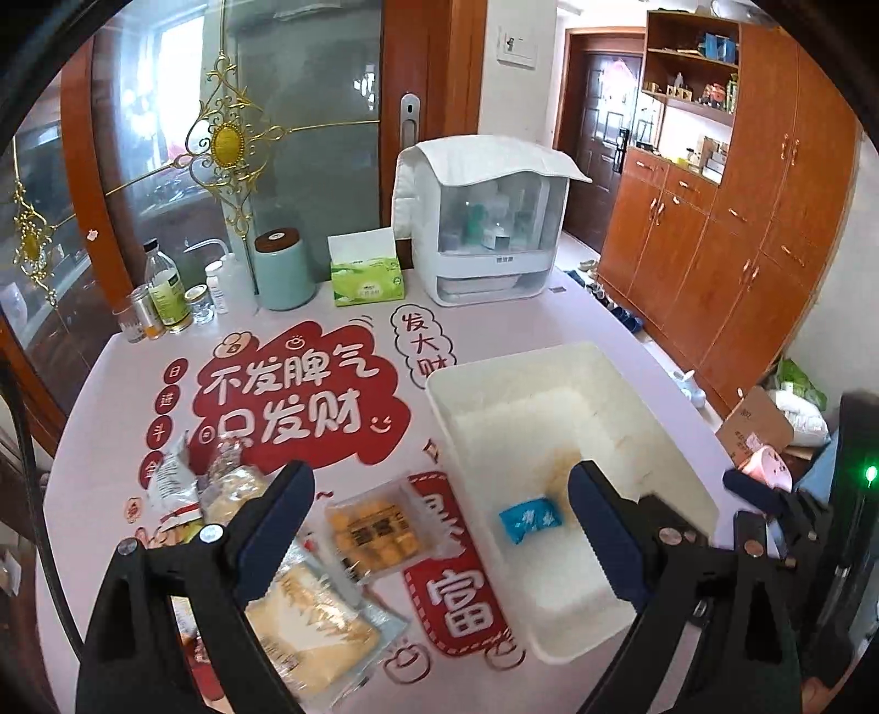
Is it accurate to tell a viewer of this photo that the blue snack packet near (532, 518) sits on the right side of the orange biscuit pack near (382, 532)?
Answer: yes
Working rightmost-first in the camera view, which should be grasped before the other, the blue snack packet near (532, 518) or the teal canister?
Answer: the blue snack packet
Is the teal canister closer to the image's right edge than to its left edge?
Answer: no
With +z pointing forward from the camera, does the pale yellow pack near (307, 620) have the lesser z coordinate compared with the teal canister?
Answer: yes
